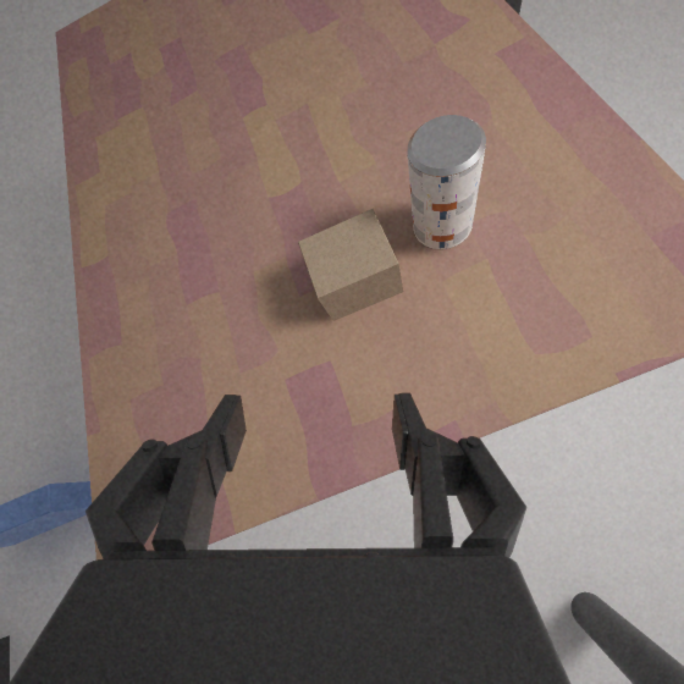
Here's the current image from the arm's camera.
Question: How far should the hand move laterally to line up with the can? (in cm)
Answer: right 9.9

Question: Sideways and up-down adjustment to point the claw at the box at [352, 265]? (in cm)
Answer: right 2.2, up 0.4

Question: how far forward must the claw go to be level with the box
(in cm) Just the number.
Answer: 23.0

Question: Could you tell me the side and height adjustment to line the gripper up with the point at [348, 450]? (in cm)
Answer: right 1.8, down 16.7

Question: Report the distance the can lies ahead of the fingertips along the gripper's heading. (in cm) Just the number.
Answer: 21.1

